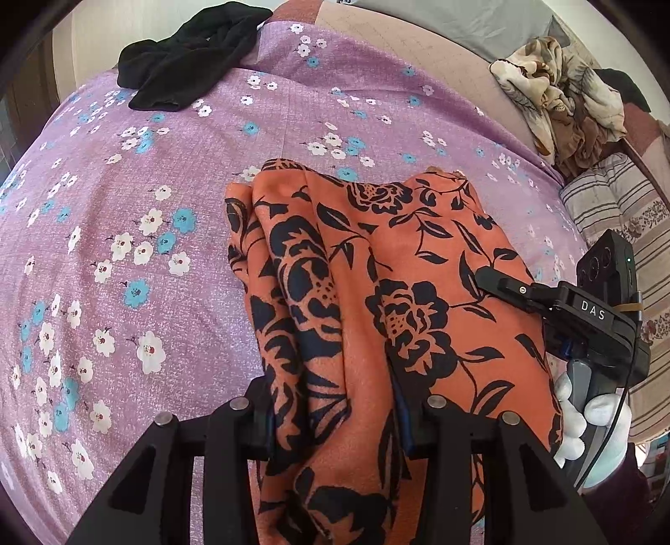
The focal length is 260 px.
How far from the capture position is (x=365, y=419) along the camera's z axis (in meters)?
0.077

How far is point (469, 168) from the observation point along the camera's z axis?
345mm

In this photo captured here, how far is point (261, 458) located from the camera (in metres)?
0.067

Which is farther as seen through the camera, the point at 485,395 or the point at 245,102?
the point at 245,102

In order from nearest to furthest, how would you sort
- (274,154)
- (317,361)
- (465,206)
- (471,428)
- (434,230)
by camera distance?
(471,428) < (317,361) < (434,230) < (465,206) < (274,154)

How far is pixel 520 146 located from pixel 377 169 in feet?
1.473

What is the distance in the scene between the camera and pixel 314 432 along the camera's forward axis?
79mm

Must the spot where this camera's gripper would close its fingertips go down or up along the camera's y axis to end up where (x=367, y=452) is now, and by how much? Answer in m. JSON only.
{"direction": "down", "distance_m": 0.018}

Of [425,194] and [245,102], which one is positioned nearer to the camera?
[425,194]

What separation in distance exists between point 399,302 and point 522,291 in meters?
0.092

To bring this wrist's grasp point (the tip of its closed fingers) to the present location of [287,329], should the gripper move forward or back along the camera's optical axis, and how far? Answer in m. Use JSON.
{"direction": "back", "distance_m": 0.034}

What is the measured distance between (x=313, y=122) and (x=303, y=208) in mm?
238

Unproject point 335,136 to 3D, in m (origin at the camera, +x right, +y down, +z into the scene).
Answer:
(0.002, -0.189, 0.281)

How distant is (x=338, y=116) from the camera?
0.309 meters

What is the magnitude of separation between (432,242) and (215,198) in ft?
0.581

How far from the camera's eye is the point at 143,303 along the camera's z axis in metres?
0.139

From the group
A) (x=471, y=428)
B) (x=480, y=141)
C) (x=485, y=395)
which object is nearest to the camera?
(x=471, y=428)

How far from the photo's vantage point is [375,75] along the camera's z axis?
1.143ft

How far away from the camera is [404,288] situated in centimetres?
14.4

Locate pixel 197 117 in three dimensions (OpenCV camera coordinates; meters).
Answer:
(-0.180, -0.226, 0.248)

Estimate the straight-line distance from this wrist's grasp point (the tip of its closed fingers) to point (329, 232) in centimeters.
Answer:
6.6

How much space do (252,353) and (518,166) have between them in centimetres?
63.6

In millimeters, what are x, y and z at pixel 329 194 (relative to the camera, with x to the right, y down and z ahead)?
(-3, -64, 167)

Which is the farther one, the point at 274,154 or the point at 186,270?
the point at 274,154

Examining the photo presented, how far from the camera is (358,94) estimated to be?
36.0cm

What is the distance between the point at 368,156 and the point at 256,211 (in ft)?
0.687

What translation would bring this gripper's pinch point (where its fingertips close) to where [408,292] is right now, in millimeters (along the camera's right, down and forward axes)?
(43, -33, 13)
